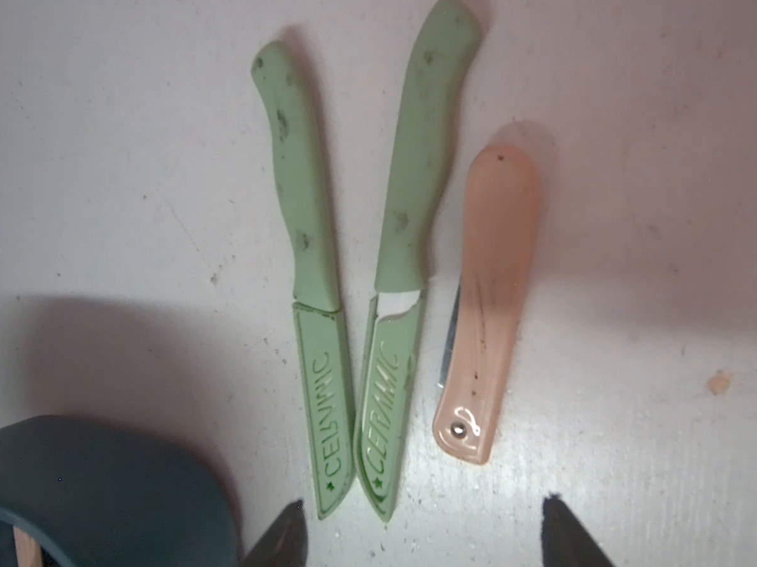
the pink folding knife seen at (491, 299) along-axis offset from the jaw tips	2.4 inches
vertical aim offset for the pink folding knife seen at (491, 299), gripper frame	0.8 inches up
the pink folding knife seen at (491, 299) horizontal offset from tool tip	0.7 inches right
